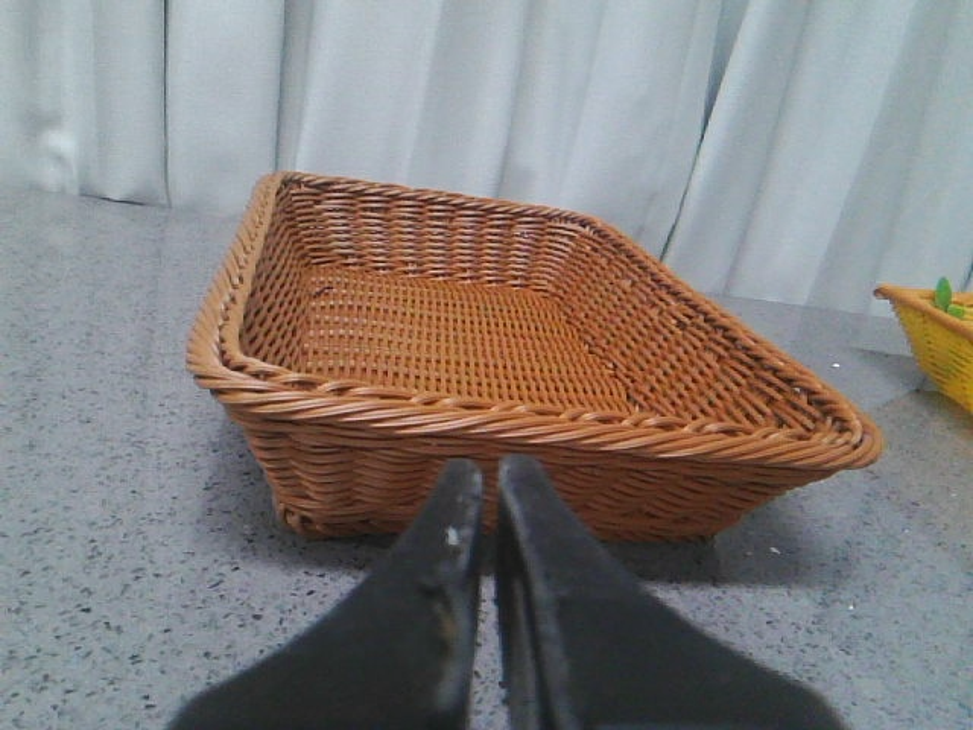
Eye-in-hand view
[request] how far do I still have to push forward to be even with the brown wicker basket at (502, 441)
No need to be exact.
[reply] Approximately 0.10 metres
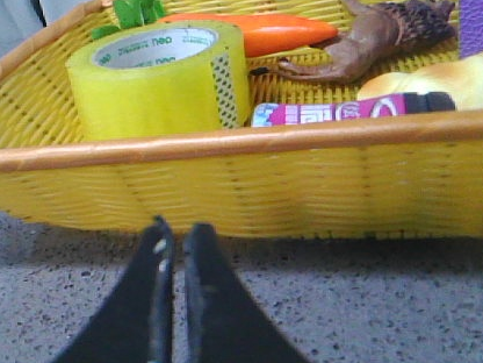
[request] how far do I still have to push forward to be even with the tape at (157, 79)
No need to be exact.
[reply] Approximately 0.20 metres
